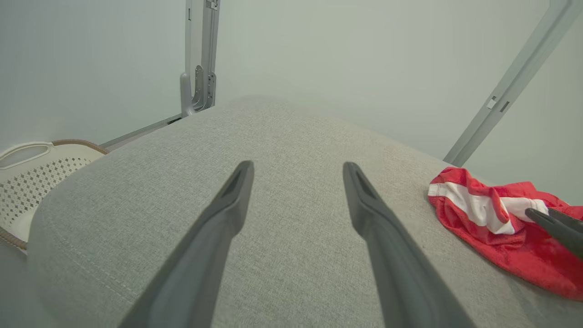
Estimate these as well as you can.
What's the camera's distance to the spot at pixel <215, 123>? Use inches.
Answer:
15.2 in
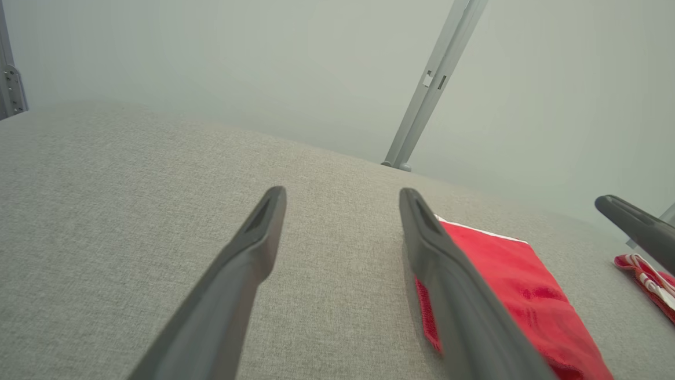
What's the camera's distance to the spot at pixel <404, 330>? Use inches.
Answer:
8.9 in
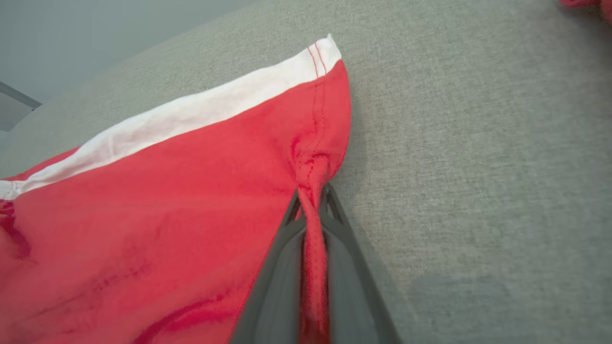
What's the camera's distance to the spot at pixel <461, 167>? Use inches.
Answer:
4.2 in
